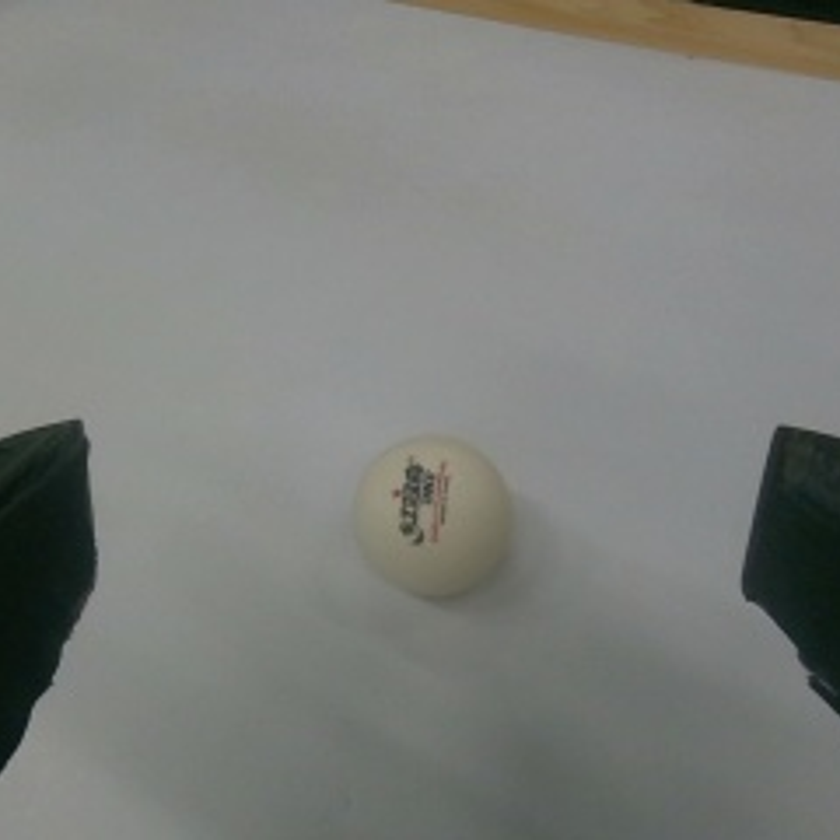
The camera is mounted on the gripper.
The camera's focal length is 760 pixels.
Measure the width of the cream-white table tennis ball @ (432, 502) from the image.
3.7 cm

